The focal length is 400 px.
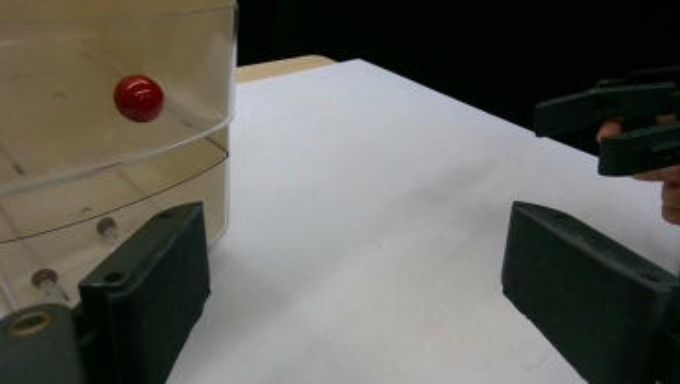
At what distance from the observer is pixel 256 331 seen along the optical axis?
23.1cm

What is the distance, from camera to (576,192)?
0.44 m

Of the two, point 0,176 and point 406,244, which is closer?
point 0,176

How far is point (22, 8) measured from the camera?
0.24 metres

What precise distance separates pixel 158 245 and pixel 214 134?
14.8 centimetres

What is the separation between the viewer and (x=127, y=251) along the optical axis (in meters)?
0.07

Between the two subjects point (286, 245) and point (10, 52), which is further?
point (286, 245)

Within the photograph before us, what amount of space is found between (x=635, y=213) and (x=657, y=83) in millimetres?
197

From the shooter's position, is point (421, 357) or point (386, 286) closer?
point (421, 357)

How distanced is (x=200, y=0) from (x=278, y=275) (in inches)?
6.75

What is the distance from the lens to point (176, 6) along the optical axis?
210mm

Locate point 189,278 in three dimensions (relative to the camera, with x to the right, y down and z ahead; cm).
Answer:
(-3.2, 1.8, 8.2)

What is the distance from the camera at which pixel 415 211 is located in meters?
0.36

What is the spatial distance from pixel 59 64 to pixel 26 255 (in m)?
0.08

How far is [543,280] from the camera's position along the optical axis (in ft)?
0.27

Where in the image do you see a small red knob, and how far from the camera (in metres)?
[138,97], 0.139 metres

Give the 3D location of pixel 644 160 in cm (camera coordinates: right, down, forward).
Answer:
(16.5, -1.7, 22.1)

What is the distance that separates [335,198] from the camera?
1.160 ft
